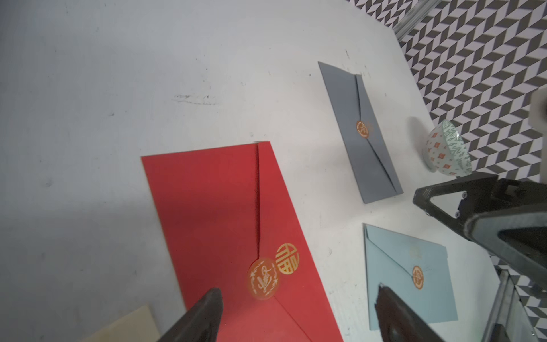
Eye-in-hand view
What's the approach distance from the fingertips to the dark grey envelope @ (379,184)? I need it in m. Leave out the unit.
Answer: 0.208
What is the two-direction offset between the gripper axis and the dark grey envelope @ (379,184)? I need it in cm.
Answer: 14.1 to the right and 5.0 down
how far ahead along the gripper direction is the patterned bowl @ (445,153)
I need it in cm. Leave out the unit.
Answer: 29.1
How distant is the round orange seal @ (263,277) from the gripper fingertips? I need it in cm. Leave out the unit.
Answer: 8.1
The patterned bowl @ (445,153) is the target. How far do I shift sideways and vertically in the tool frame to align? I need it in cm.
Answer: 29.8 to the right and 2.9 down
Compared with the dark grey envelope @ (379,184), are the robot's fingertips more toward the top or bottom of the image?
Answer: bottom
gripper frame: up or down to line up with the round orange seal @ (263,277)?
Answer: down
